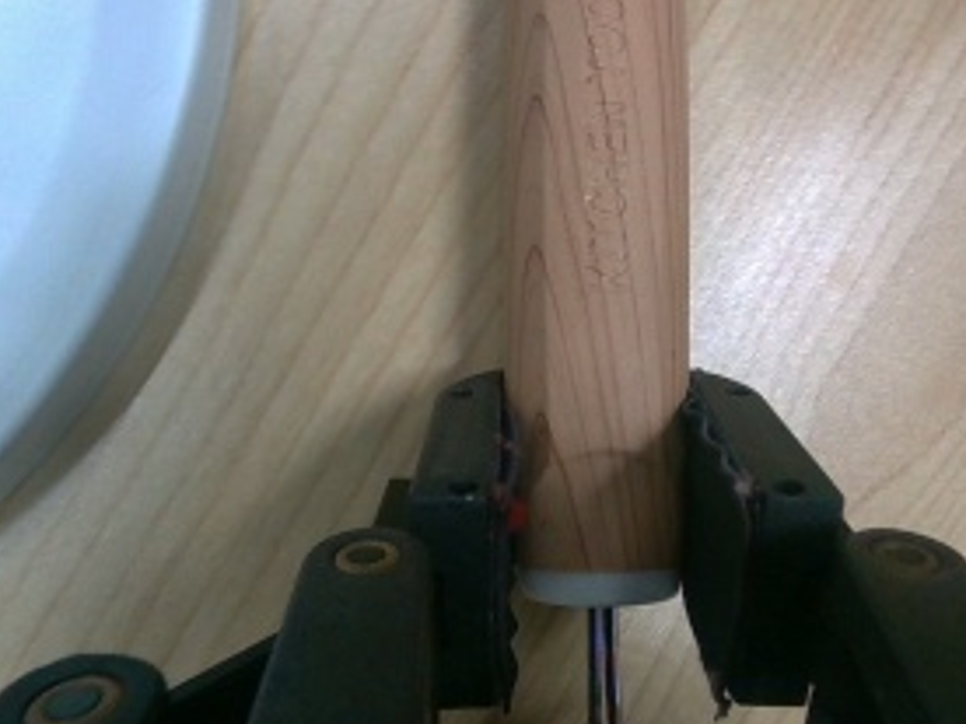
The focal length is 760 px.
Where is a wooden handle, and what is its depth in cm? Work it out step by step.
Location: (596, 368)
Edge pixels: (512, 299), (684, 299)
Apparent size = 684 - 512 = 172 px
Real size ~ 1.8 cm
Depth = focal length * real size / apparent size = 760 * 1.8 / 172 = 8.0 cm
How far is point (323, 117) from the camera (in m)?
0.103
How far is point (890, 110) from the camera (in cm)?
11.4
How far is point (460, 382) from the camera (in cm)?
10.6
